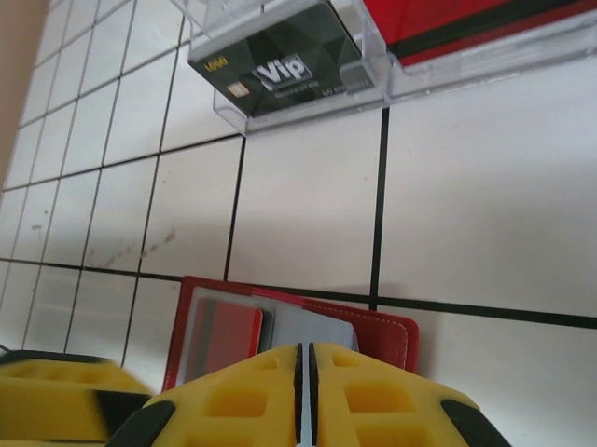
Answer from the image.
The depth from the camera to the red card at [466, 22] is fifteen centimetres.
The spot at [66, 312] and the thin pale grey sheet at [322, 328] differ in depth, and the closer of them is the thin pale grey sheet at [322, 328].
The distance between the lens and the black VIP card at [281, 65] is nineteen centimetres.
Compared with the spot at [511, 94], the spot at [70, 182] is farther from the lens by twenty-five centimetres.
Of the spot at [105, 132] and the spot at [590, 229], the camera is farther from the spot at [105, 132].
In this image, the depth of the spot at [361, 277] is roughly seventeen centimetres.
